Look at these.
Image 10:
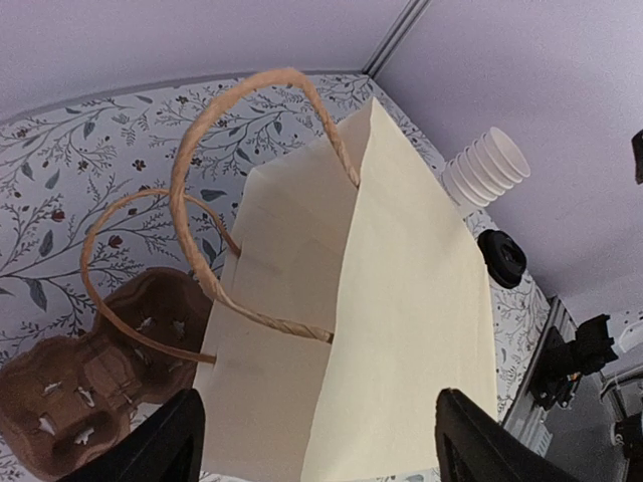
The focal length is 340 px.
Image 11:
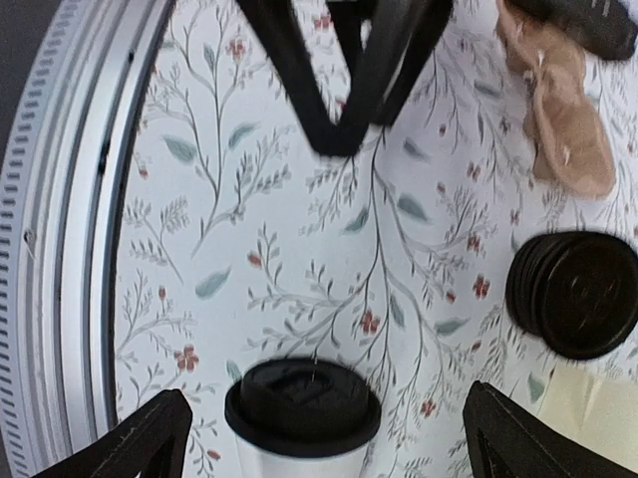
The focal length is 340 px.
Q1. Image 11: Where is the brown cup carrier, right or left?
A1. Right.

